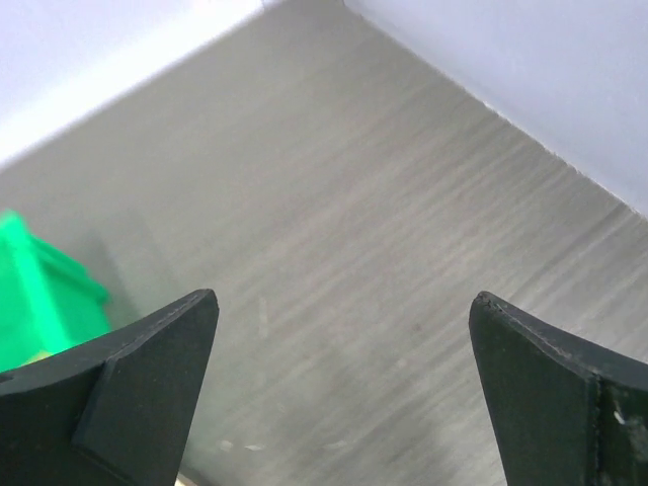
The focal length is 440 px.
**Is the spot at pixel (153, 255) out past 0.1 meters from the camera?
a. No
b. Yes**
b. Yes

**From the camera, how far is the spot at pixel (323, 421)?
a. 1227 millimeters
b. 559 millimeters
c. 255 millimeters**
c. 255 millimeters

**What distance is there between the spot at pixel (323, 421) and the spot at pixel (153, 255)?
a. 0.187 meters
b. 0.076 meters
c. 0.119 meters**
a. 0.187 meters

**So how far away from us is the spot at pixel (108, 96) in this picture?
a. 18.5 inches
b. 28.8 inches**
a. 18.5 inches

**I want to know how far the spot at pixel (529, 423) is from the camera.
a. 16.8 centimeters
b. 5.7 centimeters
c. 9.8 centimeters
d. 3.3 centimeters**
c. 9.8 centimeters

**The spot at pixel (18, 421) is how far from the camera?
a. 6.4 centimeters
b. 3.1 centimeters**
a. 6.4 centimeters

